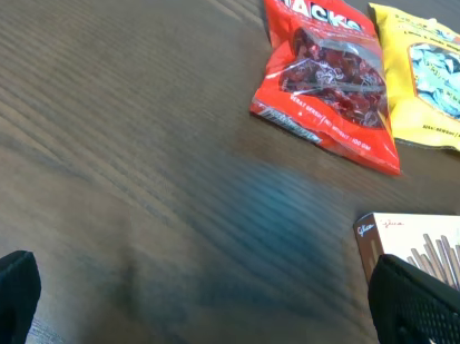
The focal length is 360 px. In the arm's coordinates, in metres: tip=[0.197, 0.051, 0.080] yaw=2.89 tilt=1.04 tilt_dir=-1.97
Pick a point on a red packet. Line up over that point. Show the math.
Red packet: pixel (322, 94)
Where the gripper would land: (152, 315)
Offset right in the image ≈ 0.092 m
Offset up in the image ≈ 0.127 m
Image right, in the arm's axes = (cos(yaw), sin(yaw)) = (cos(2.89), sin(2.89)) = (-0.969, 0.249)
Image up, in the arm's axes = (-sin(yaw), cos(yaw)) = (-0.249, -0.969)
Move = offset right * image right + offset up * image up = 0.092 * (-0.969, 0.249) + 0.127 * (-0.249, -0.969) = (-0.121, -0.100) m
Target = tip + move = (0.197, 0.051) + (-0.121, -0.100) = (0.076, -0.049) m
Length of the move = sqrt((-0.121)^2 + (-0.100)^2) = 0.157 m
Lined up before moving (within 0.02 m)? 0.157 >= 0.02, so no
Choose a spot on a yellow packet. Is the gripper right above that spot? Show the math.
Yellow packet: pixel (440, 94)
Where the gripper would land: (152, 315)
Offset right in the image ≈ 0.199 m
Offset up in the image ≈ 0.153 m
Image right, in the arm's axes = (cos(yaw), sin(yaw)) = (cos(2.89), sin(2.89)) = (-0.969, 0.249)
Image up, in the arm's axes = (-sin(yaw), cos(yaw)) = (-0.249, -0.969)
Move = offset right * image right + offset up * image up = 0.199 * (-0.969, 0.249) + 0.153 * (-0.249, -0.969) = (-0.231, -0.099) m
Target = tip + move = (0.197, 0.051) + (-0.231, -0.099) = (-0.034, -0.048) m
Length of the move = sqrt((-0.231)^2 + (-0.099)^2) = 0.251 m
Lined up (within 0.02 m)? 0.251 >= 0.02, so no
